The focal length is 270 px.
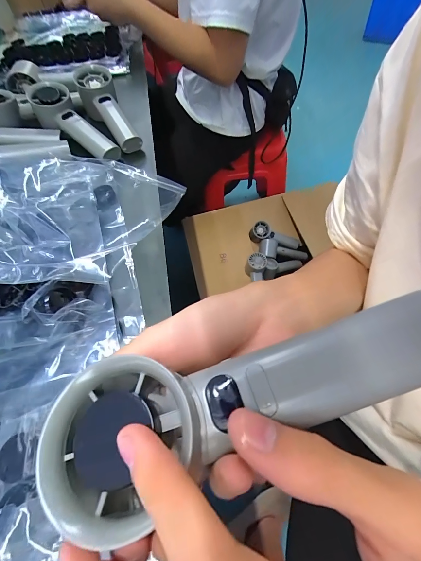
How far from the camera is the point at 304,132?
0.823 m

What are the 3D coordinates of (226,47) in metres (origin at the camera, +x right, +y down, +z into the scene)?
(0.032, -0.478, 0.556)

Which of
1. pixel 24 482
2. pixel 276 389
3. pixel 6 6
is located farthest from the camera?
pixel 6 6

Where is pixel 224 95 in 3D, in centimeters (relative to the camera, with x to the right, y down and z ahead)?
(3.2, -42.7, 62.5)

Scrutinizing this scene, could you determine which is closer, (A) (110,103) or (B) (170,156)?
(A) (110,103)

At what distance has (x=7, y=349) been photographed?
0.772 feet

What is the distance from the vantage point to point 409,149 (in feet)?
0.678

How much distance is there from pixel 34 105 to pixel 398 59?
0.447 m

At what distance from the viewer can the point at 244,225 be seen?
0.908m

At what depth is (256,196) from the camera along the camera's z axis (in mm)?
1355

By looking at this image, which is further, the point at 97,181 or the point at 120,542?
the point at 97,181

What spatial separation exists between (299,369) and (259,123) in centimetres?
80.8

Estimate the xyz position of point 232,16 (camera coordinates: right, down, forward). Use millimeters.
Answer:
(42, -497, 510)

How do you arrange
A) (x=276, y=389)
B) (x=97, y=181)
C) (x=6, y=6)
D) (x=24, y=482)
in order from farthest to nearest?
(x=6, y=6), (x=97, y=181), (x=24, y=482), (x=276, y=389)

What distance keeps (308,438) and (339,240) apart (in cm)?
27.8

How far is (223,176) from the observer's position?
2.828 ft

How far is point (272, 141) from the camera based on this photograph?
0.757 m

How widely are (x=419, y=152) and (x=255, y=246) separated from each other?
0.717 metres

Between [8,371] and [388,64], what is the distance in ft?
1.280

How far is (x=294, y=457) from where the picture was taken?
0.084 metres

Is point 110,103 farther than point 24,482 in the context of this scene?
Yes

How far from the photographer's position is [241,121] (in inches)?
27.93

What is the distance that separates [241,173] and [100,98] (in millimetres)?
543
